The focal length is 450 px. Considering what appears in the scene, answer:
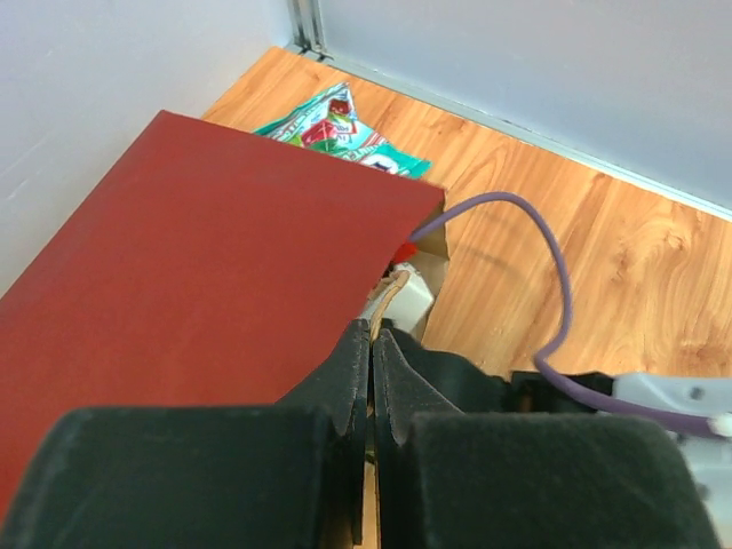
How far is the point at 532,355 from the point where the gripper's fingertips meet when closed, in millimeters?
292

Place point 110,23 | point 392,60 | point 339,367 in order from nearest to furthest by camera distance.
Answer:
point 339,367, point 110,23, point 392,60

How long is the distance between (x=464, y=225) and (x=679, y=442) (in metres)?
0.320

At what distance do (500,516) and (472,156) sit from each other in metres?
0.508

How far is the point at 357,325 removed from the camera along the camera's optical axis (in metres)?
0.141

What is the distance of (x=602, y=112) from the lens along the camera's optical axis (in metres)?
0.510

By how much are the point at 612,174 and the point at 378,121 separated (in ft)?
0.888

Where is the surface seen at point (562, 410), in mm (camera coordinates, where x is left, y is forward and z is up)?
(-92, 216, -64)

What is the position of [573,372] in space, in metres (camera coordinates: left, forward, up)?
(-0.177, 0.391, -0.083)

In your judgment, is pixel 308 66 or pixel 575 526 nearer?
pixel 575 526

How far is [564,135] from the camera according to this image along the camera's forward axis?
56.0cm

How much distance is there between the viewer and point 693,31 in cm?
40.3

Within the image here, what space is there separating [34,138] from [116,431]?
0.468 m

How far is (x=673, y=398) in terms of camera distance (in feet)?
0.566

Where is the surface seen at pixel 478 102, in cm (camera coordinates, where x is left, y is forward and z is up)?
(-14.0, 58.9, 23.3)

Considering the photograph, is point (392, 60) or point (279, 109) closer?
point (279, 109)

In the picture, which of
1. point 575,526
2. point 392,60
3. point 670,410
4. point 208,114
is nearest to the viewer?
point 575,526

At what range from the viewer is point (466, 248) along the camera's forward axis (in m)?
0.450

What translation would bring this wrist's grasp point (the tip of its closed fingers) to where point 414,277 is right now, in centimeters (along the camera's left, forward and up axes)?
(-3.1, 18.1, 1.9)

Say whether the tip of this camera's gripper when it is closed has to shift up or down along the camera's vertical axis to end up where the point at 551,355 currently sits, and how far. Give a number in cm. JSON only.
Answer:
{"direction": "down", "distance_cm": 5.0}

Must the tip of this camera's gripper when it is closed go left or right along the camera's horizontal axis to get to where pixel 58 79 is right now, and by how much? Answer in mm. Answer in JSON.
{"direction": "left", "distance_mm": 271}

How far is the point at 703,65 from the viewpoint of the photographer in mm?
421

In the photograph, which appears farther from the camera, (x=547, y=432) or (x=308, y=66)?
(x=308, y=66)

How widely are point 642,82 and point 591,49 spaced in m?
0.063

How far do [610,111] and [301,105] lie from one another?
0.350 meters

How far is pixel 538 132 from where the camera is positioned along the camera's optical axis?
0.575 metres

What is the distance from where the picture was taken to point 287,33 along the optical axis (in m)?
0.613
